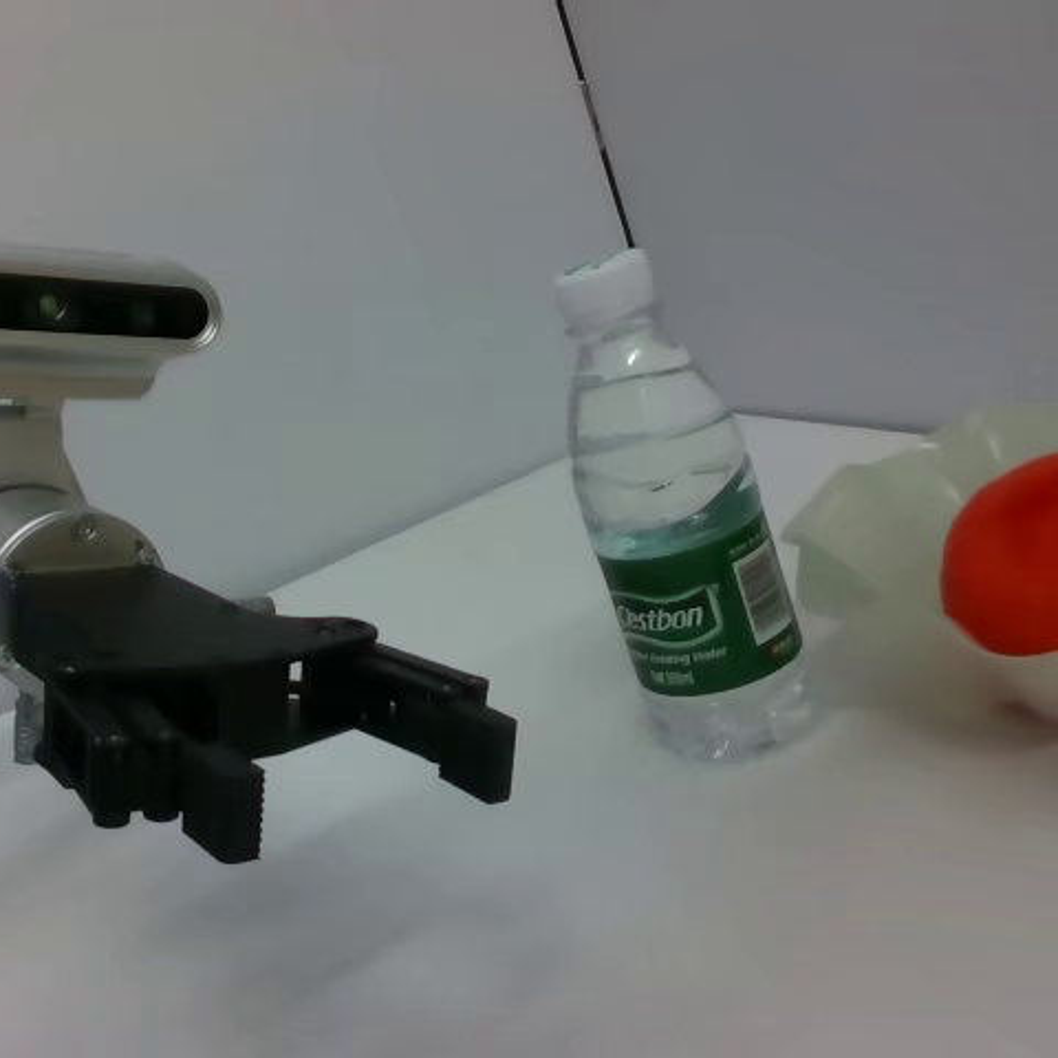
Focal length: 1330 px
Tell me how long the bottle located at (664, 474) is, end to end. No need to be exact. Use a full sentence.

The object referred to as the bottle located at (664, 474) is roughly 177 millimetres long.

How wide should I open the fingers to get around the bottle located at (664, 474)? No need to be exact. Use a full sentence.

Side to side, the width of the bottle located at (664, 474) is about 58 millimetres.

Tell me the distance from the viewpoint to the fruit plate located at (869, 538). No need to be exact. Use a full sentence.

The distance from the camera to the fruit plate located at (869, 538) is 514 millimetres.

